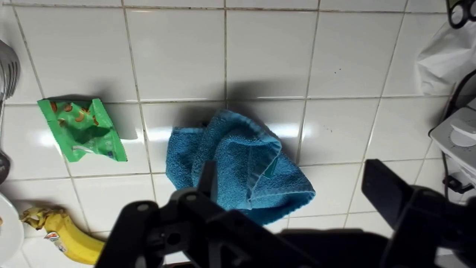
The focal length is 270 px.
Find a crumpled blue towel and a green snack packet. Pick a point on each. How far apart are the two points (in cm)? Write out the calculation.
Crumpled blue towel: at (238, 160), depth ≈ 32.0 cm
Green snack packet: at (84, 130), depth ≈ 34.1 cm
Offset across the image ≈ 19.6 cm
Depth offset = 34.1 - 32.0 = 2.1 cm
Distance = √(offset across the image² + depth offset²) = √(19.6² + 2.1²) = 19.7 cm
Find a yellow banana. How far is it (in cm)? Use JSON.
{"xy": [70, 239], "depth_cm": 41.1}
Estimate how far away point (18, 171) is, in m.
0.378
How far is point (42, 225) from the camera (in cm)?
40.5
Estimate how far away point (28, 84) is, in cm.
32.6
